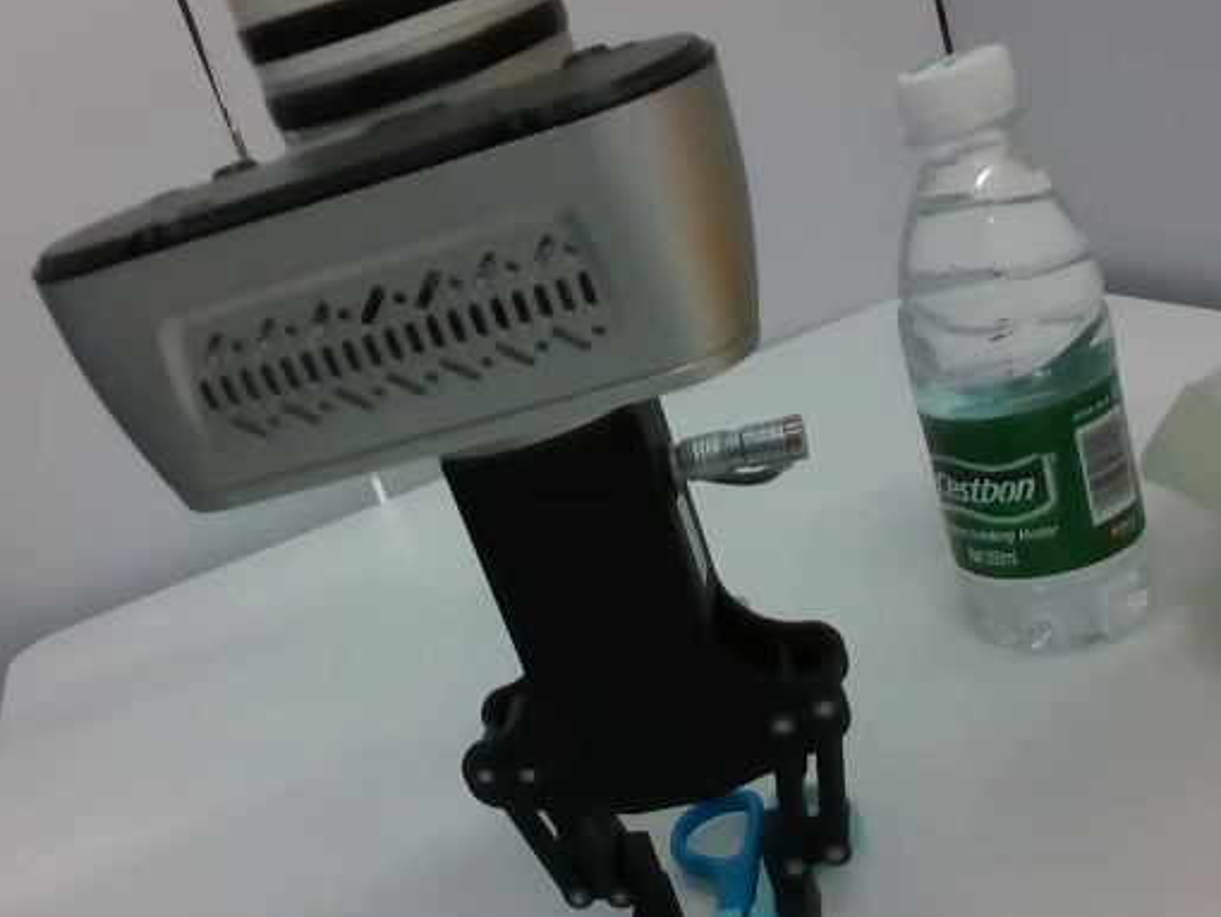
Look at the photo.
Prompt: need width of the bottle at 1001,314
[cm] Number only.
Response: 5.7

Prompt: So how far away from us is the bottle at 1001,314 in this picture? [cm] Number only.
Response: 41.0

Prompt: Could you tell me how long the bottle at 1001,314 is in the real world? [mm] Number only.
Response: 177

